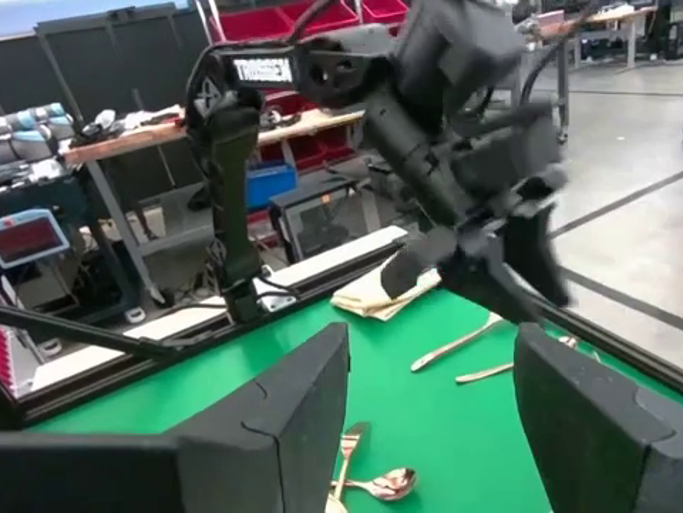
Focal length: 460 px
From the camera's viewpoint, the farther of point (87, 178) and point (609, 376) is point (87, 178).
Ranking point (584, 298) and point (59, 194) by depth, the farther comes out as point (59, 194).
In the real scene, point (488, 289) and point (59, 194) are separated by 8.5ft, point to point.
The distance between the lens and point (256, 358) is 2.4ft.
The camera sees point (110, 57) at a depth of 12.8ft.
